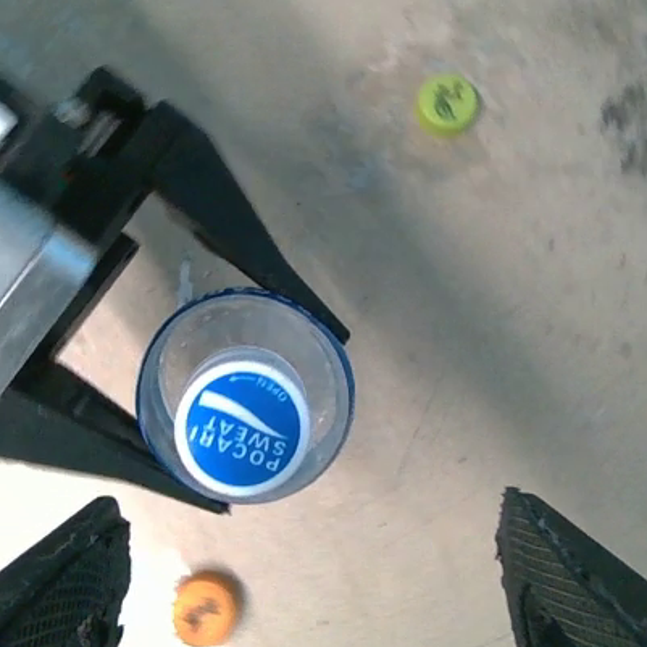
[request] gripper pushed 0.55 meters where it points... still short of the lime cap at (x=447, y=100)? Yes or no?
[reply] no
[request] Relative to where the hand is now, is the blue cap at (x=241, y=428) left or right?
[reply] left
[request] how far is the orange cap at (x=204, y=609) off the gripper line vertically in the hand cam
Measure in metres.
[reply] down 0.167 meters
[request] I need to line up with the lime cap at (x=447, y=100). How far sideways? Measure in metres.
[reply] right 0.067 meters
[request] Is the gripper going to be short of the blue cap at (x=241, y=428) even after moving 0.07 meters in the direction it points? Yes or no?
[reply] no
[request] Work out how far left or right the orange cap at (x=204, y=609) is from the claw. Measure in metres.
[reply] left 0.046 meters
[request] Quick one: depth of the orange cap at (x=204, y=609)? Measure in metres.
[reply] 0.273 meters
